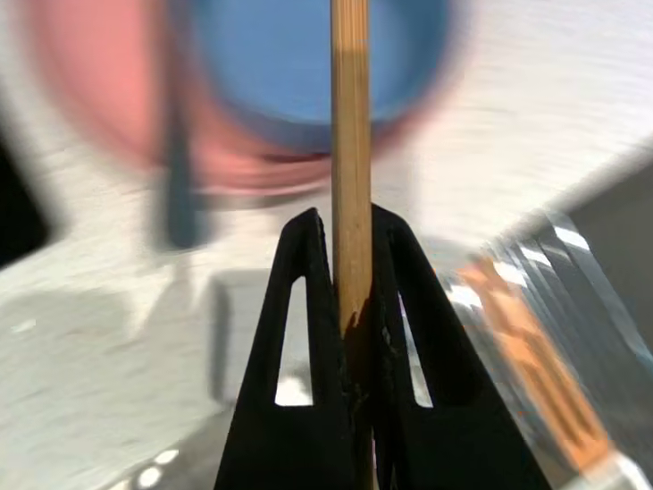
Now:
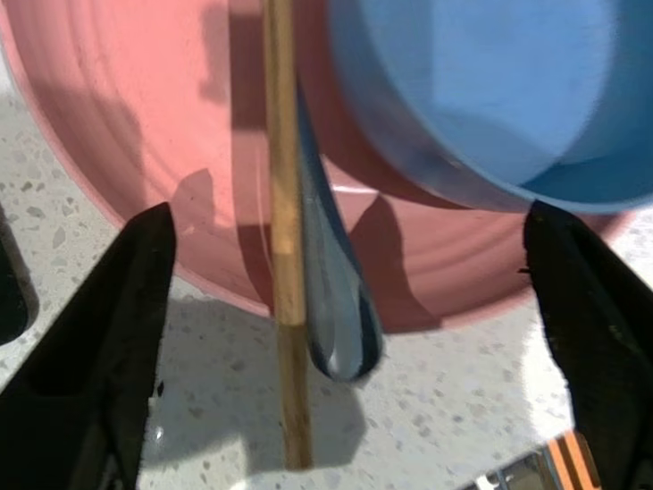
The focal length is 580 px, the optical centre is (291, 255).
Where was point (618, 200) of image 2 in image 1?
[402, 83]
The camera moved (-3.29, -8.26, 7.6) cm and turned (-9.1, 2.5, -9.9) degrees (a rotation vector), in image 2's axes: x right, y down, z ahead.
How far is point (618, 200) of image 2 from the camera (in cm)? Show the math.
Match in image 1: (402, 83)
Lens distortion: small
With the camera's turn undone = (402, 83) rotated by (9.1, -2.5, 9.9) degrees = (419, 1)
Parallax in x = 419 - 618 = -199 px
Pixels from centre = 419 - 291 = 128 px
Depth = (focal length × move right - pixels from centre × move ahead) / parallax = (580 × (-3.29) - 128 × 7.6) / (-199) = (-1908.2 - 972.8) / (-199) = -2881 / (-199) = 14.5 cm
